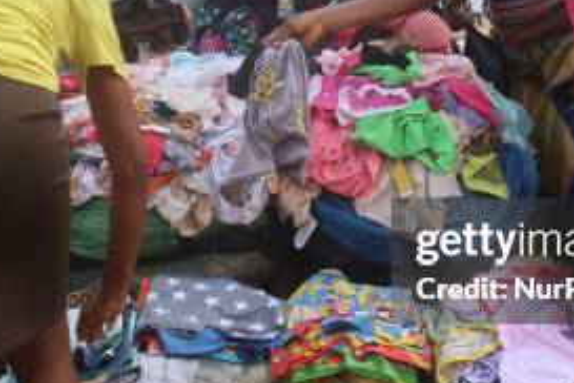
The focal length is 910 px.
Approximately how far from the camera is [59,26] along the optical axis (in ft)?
6.09

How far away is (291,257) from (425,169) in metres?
0.61

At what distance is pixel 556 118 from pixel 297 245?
51.2 inches

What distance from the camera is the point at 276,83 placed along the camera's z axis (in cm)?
314

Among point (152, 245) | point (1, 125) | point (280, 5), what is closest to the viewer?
point (1, 125)

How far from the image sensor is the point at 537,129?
386cm

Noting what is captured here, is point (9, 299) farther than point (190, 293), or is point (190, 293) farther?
point (190, 293)

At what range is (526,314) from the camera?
8.43 feet

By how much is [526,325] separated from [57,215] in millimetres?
1337

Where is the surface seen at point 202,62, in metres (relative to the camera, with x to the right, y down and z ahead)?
(-0.39, -0.59, 4.14)

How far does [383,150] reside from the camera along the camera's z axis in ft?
10.4

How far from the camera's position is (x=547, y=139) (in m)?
3.81

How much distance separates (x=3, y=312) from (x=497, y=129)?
212 centimetres

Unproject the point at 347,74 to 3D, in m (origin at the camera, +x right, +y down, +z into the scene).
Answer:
(0.24, -0.46, 3.58)

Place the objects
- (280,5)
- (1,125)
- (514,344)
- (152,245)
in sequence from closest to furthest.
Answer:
(1,125) → (514,344) → (152,245) → (280,5)

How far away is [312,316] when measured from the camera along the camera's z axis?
2646 mm

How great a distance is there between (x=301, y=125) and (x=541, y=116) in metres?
1.25

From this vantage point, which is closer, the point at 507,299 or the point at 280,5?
the point at 507,299

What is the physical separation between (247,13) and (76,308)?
3.05 m

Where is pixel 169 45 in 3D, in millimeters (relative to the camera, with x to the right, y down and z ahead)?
(-753, -934, 5750)

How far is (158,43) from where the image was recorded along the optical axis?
5.73 metres

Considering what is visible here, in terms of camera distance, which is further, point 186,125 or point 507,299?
point 186,125

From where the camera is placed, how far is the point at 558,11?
11.9 ft
